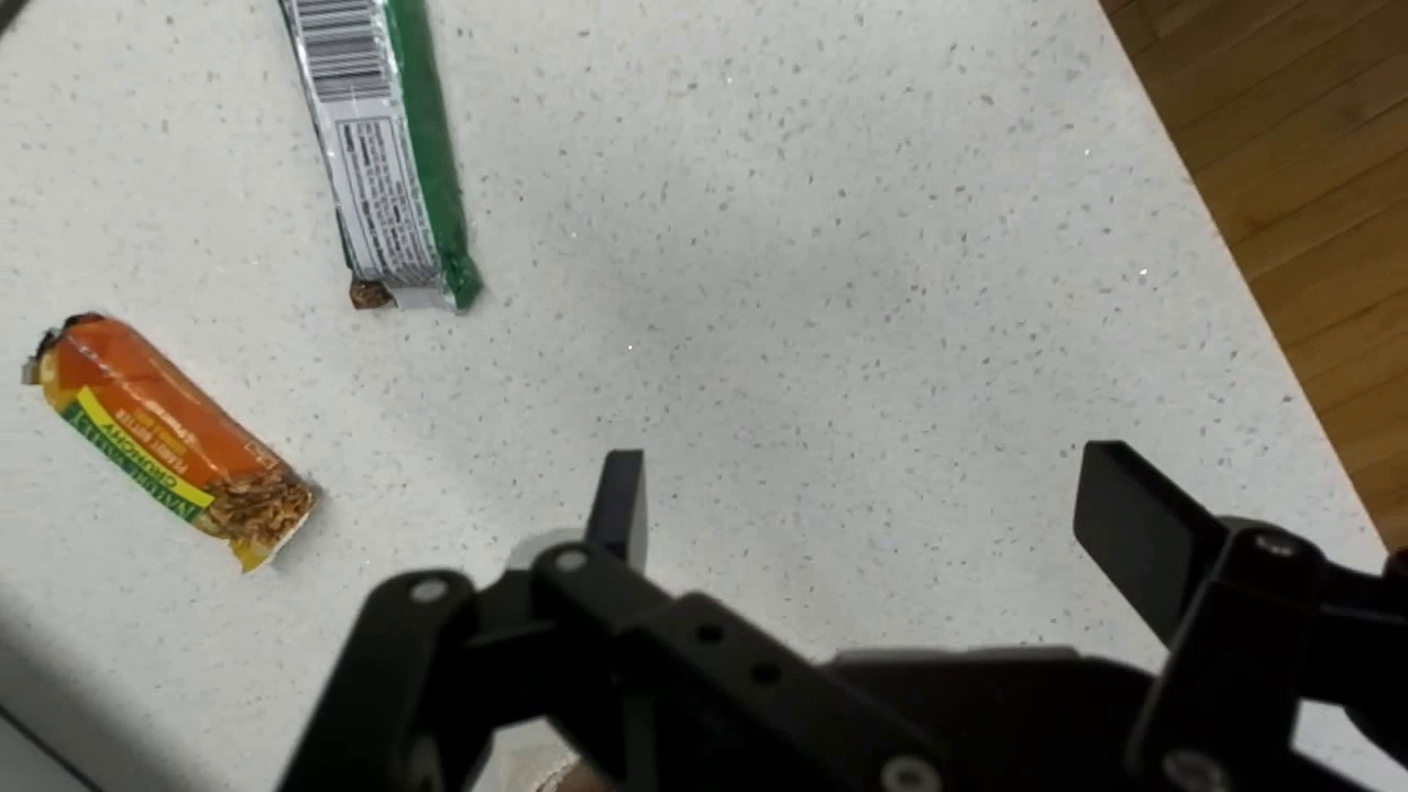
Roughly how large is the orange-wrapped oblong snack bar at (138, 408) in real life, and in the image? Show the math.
Actual size ≈ 12.9 cm
Edges: (48, 330), (288, 539)
Size in the image = √((288 − 48)² + (539 − 330)²) = 318 px
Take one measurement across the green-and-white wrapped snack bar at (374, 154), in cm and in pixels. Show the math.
Actual size ≈ 4.4 cm
Edges: (324, 165), (451, 139)
Size in the image = √((451 − 324)² + (165 − 139)²) = 130 px
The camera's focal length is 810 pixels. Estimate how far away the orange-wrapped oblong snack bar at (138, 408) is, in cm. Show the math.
Depth = focal length × actual size / size in the image = 810 × 12.9 / 318 = 32.9 cm
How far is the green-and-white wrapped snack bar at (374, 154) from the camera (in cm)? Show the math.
Depth = focal length × actual size / size in the image = 810 × 4.4 / 130 = 27.4 cm
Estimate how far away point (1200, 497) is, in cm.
31.0
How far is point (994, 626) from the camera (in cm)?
34.9
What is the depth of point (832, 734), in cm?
7.5
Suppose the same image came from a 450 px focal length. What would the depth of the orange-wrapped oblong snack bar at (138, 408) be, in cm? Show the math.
Depth = focal length × actual size / size in the image = 450 × 12.9 / 318 = 18.3 cm
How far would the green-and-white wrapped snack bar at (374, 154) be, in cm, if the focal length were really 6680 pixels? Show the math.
Depth = focal length × actual size / size in the image = 6680 × 4.4 / 130 = 226.1 cm
